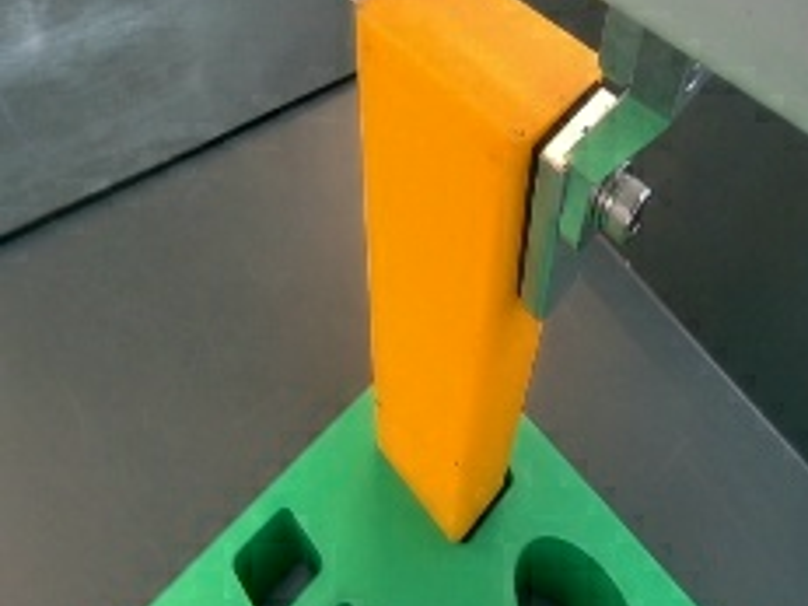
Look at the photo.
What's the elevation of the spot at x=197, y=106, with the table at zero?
~0.7 inches

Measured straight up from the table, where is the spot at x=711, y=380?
~0.0 inches

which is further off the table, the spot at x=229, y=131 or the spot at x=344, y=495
the spot at x=344, y=495

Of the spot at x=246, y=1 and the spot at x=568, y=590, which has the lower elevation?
the spot at x=568, y=590

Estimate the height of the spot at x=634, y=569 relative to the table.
~1.9 inches

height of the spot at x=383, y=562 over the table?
~1.9 inches

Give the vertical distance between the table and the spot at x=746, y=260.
~1.9 inches

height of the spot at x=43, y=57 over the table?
~2.0 inches

